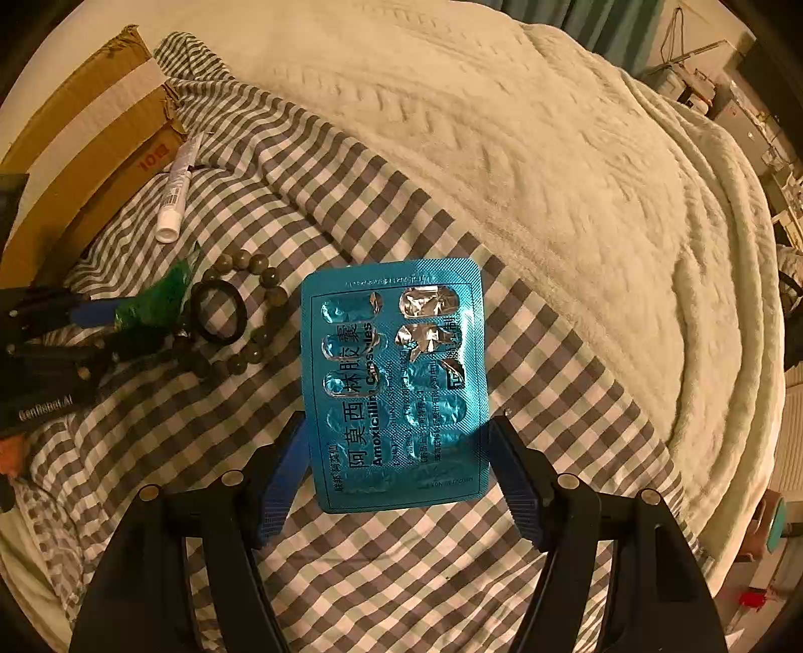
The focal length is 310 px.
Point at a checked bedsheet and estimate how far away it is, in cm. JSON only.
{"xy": [402, 578], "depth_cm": 12.7}
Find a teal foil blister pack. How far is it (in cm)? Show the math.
Location: (397, 382)
Edges: (302, 392), (486, 380)
Apparent size = √((486 − 302)² + (392 − 380)²) = 184 px
Actual size ≈ 6.1 cm
Depth = focal length × actual size ÷ apparent size = 310 × 6.1 ÷ 184 = 10.3 cm
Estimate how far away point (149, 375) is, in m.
0.131
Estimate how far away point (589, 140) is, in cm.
20.2
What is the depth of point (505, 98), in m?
0.203
